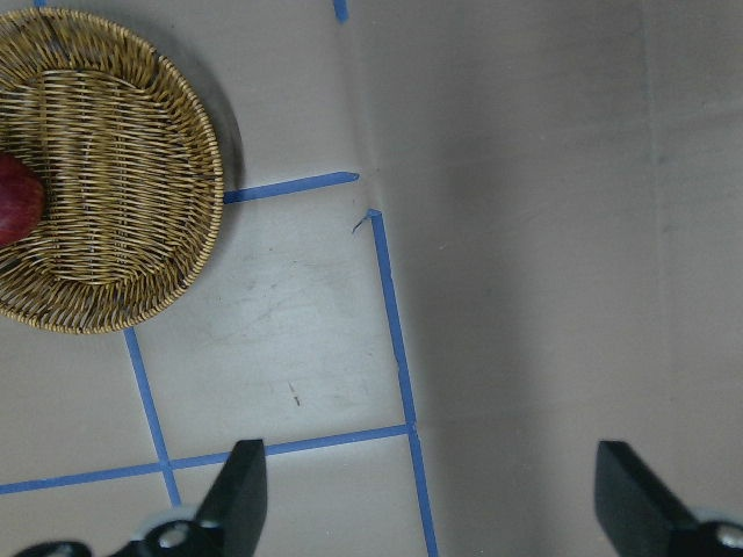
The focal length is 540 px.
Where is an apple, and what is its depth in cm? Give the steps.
Pixel: (21, 190)
Opposite edges: (22, 163), (22, 238)
Size in the image = 238 - 163 = 75 px
Actual size ~ 5.9 cm
Distance = focal length * actual size / size in the image = 540 * 5.9 / 75 = 42.5 cm
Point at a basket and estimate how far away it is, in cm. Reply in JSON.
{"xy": [101, 116], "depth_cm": 43.5}
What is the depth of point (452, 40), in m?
0.432
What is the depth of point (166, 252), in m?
0.458
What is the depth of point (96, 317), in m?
0.451
